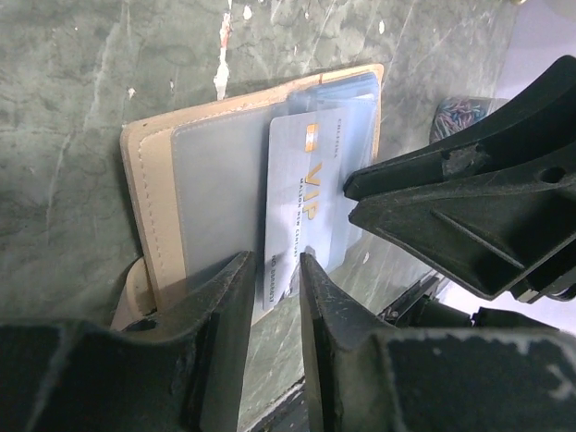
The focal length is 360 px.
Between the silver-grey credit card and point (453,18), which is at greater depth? point (453,18)
